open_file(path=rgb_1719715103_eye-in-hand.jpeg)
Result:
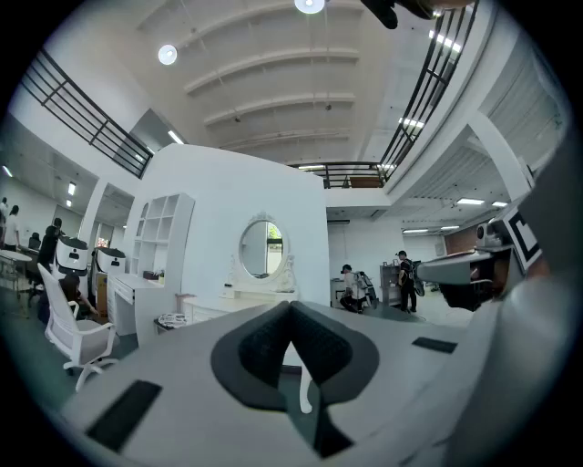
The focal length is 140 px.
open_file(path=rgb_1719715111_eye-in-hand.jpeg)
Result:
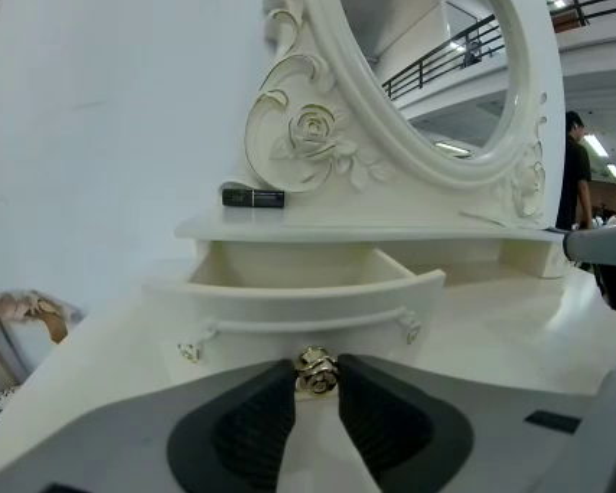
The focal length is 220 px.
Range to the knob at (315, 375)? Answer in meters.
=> about 0.10 m
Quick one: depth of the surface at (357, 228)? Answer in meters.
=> about 0.17 m
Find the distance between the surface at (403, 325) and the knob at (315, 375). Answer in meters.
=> about 0.06 m
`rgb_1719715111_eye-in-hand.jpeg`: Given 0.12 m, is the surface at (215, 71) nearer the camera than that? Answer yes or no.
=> no
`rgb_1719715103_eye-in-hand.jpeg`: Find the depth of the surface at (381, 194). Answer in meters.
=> about 2.82 m
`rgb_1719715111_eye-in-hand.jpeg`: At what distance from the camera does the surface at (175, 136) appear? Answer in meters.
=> about 0.25 m
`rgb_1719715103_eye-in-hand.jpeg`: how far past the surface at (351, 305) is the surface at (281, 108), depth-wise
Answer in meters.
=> about 1.40 m
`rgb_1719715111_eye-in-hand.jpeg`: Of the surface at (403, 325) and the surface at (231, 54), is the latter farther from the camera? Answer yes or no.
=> yes
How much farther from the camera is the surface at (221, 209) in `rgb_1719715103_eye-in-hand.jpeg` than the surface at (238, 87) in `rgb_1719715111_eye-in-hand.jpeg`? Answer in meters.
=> 1.29 m
